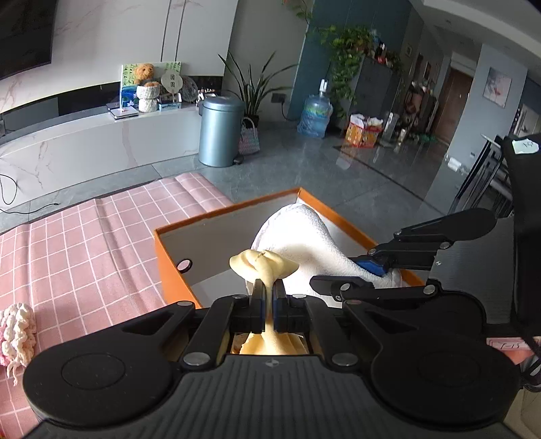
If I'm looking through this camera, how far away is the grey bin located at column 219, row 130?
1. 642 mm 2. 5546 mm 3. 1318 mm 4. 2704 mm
3
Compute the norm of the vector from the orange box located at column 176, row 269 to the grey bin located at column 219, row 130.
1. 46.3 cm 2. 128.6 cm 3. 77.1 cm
2
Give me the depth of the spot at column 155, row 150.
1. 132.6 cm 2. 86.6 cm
1
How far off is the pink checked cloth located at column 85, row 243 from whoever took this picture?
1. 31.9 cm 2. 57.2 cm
1
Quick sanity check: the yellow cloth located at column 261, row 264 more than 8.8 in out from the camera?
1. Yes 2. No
2
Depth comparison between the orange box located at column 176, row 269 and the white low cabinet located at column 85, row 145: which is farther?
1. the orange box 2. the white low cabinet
2
